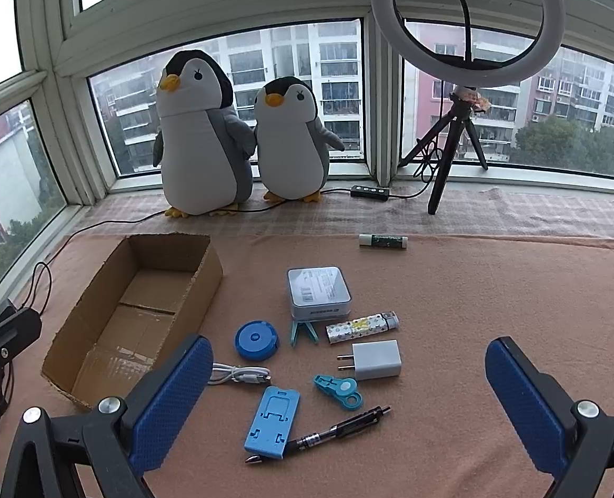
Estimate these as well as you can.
<question>Quick sanity check: the point at (x=209, y=494) more than 54cm out from the camera?</question>
<answer>No</answer>
<question>How far from the camera would you say the point at (x=220, y=185) is?</question>
<answer>55cm</answer>
<question>I want to know how far the point at (x=220, y=185) is from the point at (x=211, y=93).</question>
<answer>16cm</answer>
<question>For this image, determine the depth of the point at (x=590, y=204).</question>
<answer>49cm</answer>
<question>Based on this photo, what's the distance between the point at (x=108, y=47) and the point at (x=209, y=494)?</question>
<answer>74cm</answer>
<question>Report the point-to-point distance between the point at (x=290, y=116) and the point at (x=255, y=287).</question>
<answer>27cm</answer>
